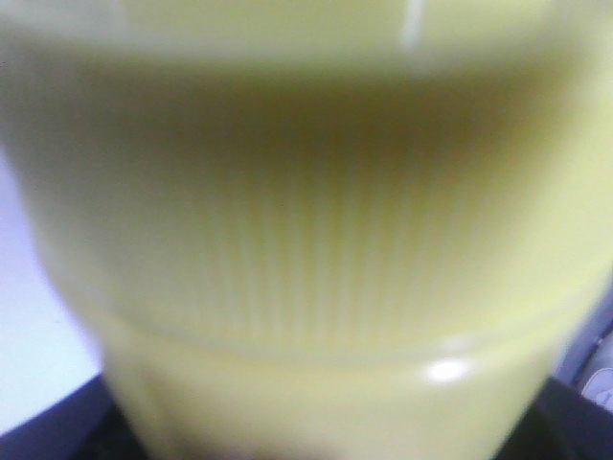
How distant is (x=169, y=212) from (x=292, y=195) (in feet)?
0.095

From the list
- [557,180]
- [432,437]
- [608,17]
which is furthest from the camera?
[557,180]

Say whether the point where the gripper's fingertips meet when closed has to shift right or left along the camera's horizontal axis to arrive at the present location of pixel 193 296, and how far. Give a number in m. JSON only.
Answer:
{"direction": "left", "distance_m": 0.025}

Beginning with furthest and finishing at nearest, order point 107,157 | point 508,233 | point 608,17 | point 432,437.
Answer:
point 608,17 > point 508,233 > point 107,157 > point 432,437

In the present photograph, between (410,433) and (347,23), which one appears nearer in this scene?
(410,433)

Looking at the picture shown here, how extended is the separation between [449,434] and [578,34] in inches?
8.64

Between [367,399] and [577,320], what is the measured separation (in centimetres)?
22.3

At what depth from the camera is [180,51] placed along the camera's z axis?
14.1cm

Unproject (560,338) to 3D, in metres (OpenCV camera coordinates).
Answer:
(0.108, 0.050, 0.200)

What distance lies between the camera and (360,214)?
0.375 ft

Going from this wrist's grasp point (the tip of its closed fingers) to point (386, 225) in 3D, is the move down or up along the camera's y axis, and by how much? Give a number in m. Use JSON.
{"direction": "up", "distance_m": 0.030}

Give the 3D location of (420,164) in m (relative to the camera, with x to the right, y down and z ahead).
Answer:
(0.032, -0.015, 0.130)

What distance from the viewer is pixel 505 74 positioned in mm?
214

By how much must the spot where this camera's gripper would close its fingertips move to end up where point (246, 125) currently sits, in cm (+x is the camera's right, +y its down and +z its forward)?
(-1.8, -5.7, 0.8)

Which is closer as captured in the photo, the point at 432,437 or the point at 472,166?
the point at 432,437

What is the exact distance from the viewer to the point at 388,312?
0.330 ft

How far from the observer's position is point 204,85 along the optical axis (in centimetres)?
13.5

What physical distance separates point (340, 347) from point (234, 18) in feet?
0.378

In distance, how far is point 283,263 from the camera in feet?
0.344

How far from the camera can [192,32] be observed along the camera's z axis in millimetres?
148

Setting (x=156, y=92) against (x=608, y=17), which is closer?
(x=156, y=92)

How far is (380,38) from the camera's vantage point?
0.164 m

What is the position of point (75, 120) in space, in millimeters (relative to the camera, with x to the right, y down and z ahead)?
(-61, -26, 126)

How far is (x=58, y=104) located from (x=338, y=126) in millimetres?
75

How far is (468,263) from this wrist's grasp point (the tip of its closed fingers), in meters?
0.051

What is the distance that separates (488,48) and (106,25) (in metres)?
0.159

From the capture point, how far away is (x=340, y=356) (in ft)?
0.287
